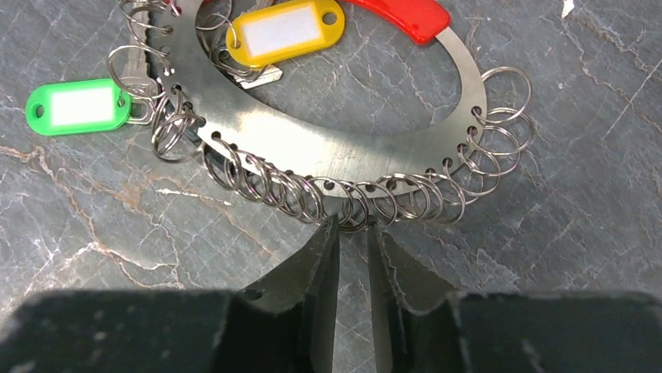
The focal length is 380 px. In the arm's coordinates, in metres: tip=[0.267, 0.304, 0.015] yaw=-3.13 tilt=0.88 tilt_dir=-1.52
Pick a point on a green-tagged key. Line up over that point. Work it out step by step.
Green-tagged key: at (77, 106)
Where the gripper would land: (353, 221)
Error right in the image ≈ -0.116 m
Error up in the image ≈ 0.048 m
Image right, in the arm's axes = (cos(yaw), sin(yaw)) = (cos(-3.13), sin(-3.13)) = (-1.000, -0.012)
Image up, in the arm's axes = (-sin(yaw), cos(yaw)) = (0.012, -1.000)
Move = error right · image right + error up · image up = -0.116 · (-1.000, -0.012) + 0.048 · (0.012, -1.000) = (0.117, -0.047) m
New position = tip + move = (0.267, 0.304) + (0.117, -0.047) = (0.384, 0.257) m
Length of the move = √(0.117² + (-0.047)²) = 0.126 m
Lined up before moving (within 0.02 m)? 0.126 ≥ 0.02, so no
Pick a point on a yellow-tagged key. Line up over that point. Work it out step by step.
Yellow-tagged key: at (286, 29)
Where the gripper would land: (353, 221)
Error right in the image ≈ -0.027 m
Error up in the image ≈ 0.077 m
Image right, in the arm's axes = (cos(yaw), sin(yaw)) = (cos(-3.13), sin(-3.13)) = (-1.000, -0.012)
Image up, in the arm's axes = (-sin(yaw), cos(yaw)) = (0.012, -1.000)
Move = error right · image right + error up · image up = -0.027 · (-1.000, -0.012) + 0.077 · (0.012, -1.000) = (0.028, -0.077) m
New position = tip + move = (0.267, 0.304) + (0.028, -0.077) = (0.295, 0.227) m
Length of the move = √(0.028² + (-0.077)²) = 0.082 m
Lined up before moving (within 0.02 m)? 0.082 ≥ 0.02, so no
